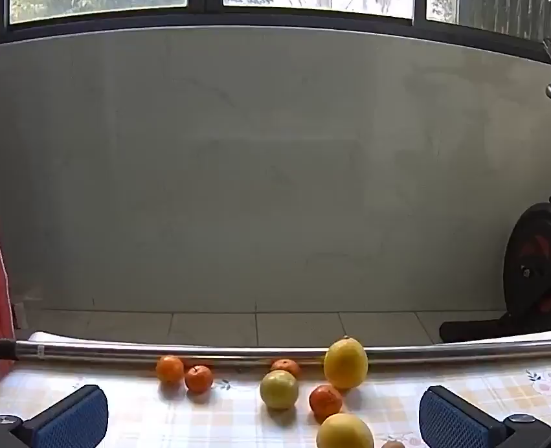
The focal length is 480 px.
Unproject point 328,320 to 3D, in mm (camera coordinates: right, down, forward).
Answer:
(191, 342, 1708)

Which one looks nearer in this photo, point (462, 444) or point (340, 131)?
point (462, 444)

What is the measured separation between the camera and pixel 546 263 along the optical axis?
4.421 feet

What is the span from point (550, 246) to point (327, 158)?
0.769 meters

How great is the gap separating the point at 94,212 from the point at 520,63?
1.568 m

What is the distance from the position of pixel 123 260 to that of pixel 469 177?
124.6 centimetres

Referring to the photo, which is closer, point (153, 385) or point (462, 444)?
point (462, 444)

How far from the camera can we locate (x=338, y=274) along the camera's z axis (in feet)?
5.586

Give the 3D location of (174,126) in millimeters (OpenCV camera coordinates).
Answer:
(-317, -313, 1499)

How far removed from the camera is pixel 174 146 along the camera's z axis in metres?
1.521

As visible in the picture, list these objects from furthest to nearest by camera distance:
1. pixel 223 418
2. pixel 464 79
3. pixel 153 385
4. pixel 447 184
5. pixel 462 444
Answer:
1. pixel 447 184
2. pixel 464 79
3. pixel 153 385
4. pixel 223 418
5. pixel 462 444

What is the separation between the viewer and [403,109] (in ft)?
4.997

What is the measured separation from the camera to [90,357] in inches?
23.95

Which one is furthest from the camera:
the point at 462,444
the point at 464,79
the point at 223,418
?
the point at 464,79

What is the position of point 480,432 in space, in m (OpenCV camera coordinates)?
(0.047, 0.046, 0.095)

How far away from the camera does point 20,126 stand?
4.773ft

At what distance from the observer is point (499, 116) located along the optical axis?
5.069 ft

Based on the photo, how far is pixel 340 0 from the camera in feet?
5.086

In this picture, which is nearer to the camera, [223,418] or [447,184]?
[223,418]

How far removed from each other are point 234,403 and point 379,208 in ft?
3.859

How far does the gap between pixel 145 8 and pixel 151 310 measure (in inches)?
42.53

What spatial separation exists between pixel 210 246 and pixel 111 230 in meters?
0.349

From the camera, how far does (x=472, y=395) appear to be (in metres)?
0.578
